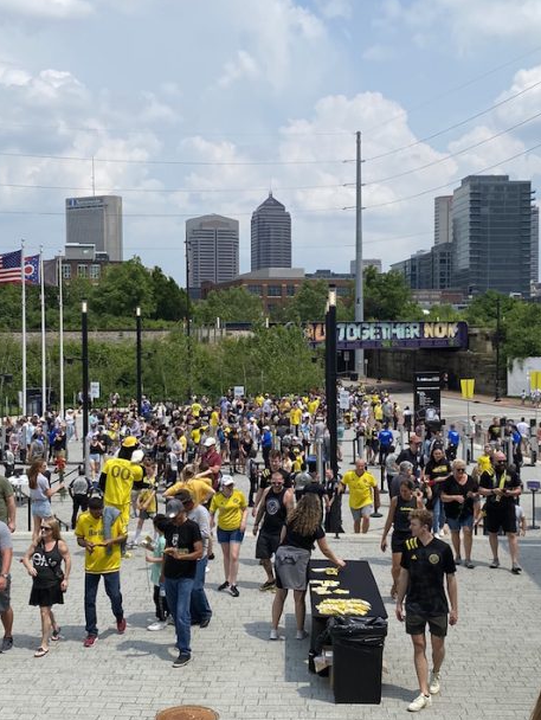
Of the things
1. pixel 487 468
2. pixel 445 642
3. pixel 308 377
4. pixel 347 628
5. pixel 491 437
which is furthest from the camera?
pixel 308 377

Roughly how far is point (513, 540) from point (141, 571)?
5.63m

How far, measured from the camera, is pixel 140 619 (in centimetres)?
1075

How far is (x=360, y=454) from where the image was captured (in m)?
30.6

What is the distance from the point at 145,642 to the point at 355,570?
8.35ft

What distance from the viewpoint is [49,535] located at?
30.1 feet

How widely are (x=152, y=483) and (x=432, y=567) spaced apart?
9.47 meters

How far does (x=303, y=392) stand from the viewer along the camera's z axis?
155ft

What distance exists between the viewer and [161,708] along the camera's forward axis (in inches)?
315

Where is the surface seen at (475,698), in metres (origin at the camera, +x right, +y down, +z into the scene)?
(1.93, 3.20, 8.21)

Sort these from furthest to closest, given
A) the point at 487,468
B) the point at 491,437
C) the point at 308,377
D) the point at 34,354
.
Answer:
the point at 34,354, the point at 308,377, the point at 491,437, the point at 487,468

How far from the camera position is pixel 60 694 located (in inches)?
328

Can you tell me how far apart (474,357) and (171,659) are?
61970 millimetres

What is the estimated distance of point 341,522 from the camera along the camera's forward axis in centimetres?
1645

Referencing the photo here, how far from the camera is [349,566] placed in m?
10.2

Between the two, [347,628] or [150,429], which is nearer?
[347,628]

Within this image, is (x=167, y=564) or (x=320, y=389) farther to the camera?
(x=320, y=389)

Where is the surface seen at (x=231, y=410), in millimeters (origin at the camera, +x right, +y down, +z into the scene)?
(-1636, 2114, 36238)

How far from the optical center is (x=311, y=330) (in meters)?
65.3

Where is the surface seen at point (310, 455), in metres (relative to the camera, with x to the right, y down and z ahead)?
(1.26, 2.99, 27.16)

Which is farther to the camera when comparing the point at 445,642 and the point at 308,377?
the point at 308,377

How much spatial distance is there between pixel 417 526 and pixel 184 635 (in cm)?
294

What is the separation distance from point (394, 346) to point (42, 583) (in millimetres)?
57200
